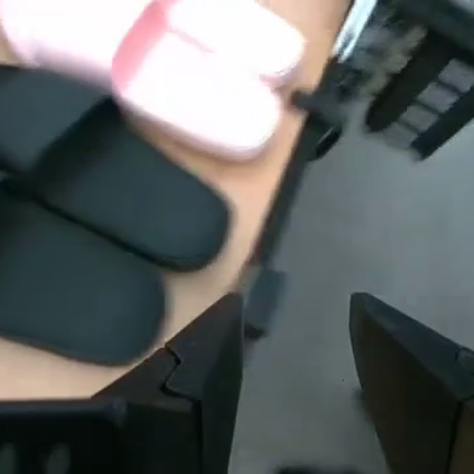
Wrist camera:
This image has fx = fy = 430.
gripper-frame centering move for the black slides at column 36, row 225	left by 16.1 cm, down by 3.1 cm
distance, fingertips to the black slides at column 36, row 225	23.6 cm
